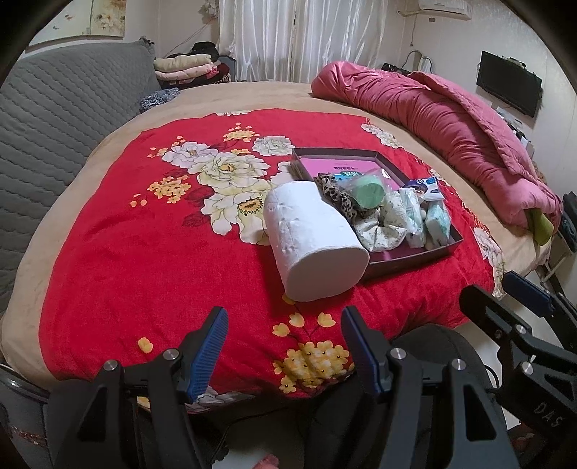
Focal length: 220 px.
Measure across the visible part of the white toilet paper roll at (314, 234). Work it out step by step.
Real size ~ 14.2 cm
Endpoints: (297, 181), (334, 295)
Size in the image = sqrt((334 - 297)**2 + (295 - 181)**2) = 120 px
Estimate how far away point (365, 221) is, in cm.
26.1
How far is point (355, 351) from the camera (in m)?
0.089
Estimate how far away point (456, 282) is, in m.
0.255
